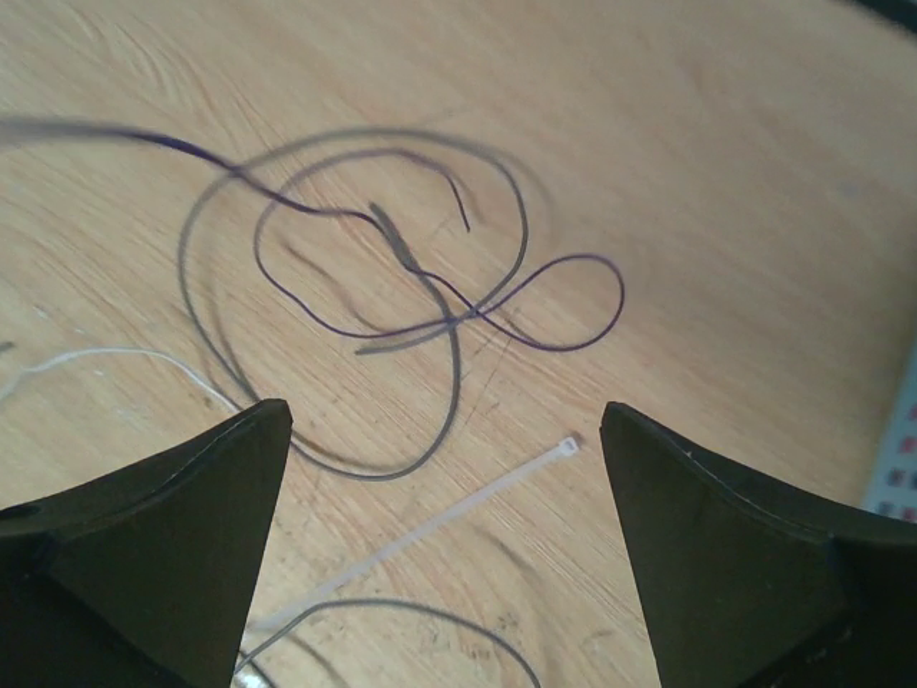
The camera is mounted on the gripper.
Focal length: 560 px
> How far is the pale strip seen at [568, 447] in front of your fingers, counting only the gripper's forward direction? Report lengths in inches.
roughly 2.2 in
> How much do the fingers need to go left or right to get in line with the pale strip seen at [568, 447]? Report lengths in inches.
2.2 in right
